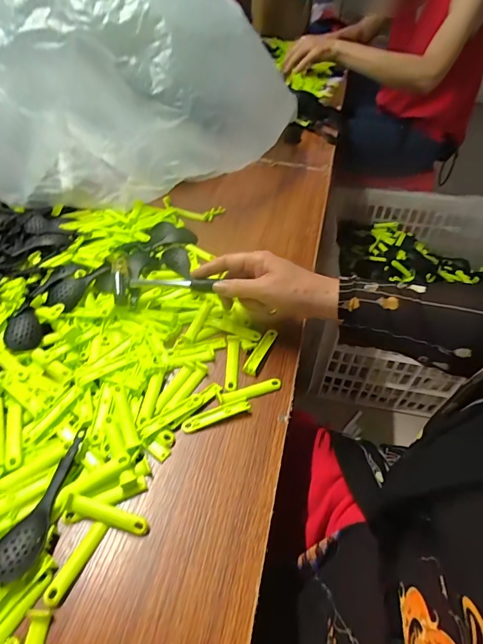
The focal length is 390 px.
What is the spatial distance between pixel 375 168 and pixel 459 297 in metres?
1.18

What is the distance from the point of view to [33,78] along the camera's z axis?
56.4 centimetres

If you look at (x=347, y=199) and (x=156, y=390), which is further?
(x=347, y=199)

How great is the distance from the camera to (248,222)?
2.222ft

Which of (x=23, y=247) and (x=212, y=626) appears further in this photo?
(x=23, y=247)

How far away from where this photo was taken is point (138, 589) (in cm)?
31.7

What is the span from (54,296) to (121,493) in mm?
278

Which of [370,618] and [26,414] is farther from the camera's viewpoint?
[26,414]

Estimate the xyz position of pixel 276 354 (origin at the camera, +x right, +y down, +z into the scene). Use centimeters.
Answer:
(4.3, 4.1, 48.8)

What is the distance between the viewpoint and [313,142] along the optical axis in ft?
2.94

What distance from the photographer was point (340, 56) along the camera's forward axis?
0.93 meters

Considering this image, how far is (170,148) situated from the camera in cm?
65.7

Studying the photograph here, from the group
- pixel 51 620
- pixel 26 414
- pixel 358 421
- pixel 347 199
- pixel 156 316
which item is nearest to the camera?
pixel 51 620

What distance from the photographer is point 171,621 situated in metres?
0.30

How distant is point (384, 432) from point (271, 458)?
0.89 m

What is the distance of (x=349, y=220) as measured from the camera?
4.400 ft

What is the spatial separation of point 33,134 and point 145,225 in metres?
0.20

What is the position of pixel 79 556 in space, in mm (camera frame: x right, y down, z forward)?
(-137, 198, 328)

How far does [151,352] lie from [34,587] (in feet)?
0.78

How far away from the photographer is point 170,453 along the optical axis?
0.40m

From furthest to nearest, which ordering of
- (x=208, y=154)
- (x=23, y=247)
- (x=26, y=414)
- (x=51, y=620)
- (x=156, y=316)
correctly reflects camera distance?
(x=208, y=154)
(x=23, y=247)
(x=156, y=316)
(x=26, y=414)
(x=51, y=620)

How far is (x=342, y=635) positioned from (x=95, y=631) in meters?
0.20

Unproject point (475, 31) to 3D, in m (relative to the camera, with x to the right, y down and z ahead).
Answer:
(0.655, -0.814, 1.089)
